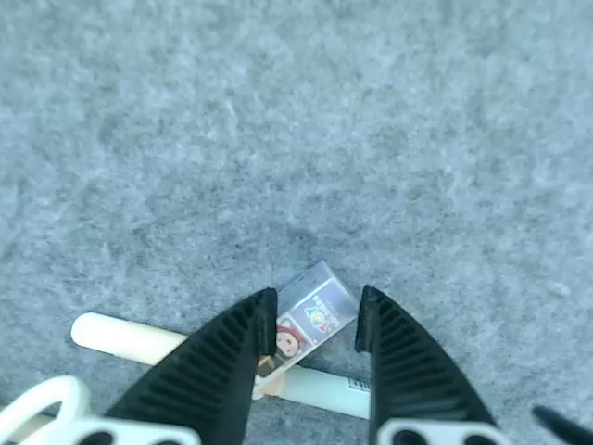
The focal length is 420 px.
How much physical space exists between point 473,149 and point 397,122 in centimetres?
2.4

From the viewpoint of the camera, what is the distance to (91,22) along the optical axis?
0.11m

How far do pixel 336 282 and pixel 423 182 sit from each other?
41 mm

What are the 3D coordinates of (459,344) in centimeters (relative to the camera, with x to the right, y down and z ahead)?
(5.5, 4.4, 15.3)

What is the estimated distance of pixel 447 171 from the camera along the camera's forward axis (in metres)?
0.12

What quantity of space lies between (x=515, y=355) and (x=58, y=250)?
165 mm

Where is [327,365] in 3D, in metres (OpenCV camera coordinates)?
(0.007, 0.055, 0.161)

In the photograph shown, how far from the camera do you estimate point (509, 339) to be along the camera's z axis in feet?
0.50

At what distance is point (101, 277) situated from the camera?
0.467ft

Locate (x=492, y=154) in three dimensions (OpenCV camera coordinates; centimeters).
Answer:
(5.3, -2.0, 12.1)

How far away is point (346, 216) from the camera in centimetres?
13.0

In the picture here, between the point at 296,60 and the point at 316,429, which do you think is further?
the point at 316,429

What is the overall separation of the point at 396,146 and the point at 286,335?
7.1 centimetres

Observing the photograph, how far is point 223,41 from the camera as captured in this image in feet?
0.36

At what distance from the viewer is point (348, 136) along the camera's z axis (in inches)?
4.69

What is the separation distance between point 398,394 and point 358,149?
66 millimetres

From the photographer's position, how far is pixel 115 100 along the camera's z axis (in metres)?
0.12

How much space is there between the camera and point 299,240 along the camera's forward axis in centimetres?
13.5

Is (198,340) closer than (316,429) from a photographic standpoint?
Yes

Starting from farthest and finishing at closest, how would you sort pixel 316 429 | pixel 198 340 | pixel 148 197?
1. pixel 316 429
2. pixel 148 197
3. pixel 198 340

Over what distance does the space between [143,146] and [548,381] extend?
0.17 metres

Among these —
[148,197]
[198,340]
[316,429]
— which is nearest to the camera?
[198,340]

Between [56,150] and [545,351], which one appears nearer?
[56,150]
